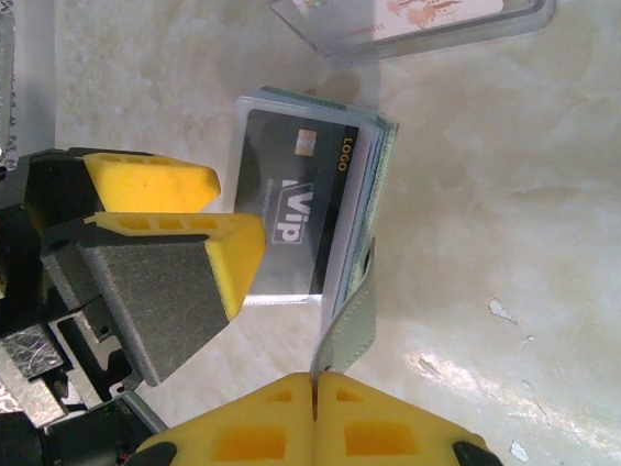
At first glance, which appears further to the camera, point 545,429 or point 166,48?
point 166,48

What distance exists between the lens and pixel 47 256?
12.2cm

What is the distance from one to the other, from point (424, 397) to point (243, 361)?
0.14 metres

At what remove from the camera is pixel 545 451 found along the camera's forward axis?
15.8cm

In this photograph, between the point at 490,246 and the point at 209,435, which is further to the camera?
the point at 490,246

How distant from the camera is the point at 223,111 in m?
0.29

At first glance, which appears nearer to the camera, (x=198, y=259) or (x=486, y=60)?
(x=198, y=259)

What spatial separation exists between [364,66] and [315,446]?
184 millimetres

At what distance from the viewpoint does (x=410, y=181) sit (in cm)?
19.3

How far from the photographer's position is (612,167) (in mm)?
138

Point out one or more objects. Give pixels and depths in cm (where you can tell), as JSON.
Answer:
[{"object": "box", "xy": [429, 9], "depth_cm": 16.3}, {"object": "dark grey card", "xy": [287, 212]}, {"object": "holder", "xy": [366, 175], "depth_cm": 18.4}]

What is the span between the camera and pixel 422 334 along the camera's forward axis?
0.19 metres

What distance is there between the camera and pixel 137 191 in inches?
8.11

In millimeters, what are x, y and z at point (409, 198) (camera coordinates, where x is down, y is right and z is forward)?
(-15, 44, 193)

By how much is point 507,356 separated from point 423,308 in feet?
0.13

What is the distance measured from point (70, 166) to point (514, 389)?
0.21 m

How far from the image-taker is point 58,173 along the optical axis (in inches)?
7.38

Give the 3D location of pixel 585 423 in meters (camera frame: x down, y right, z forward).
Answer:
(0.066, 0.095, 0.148)
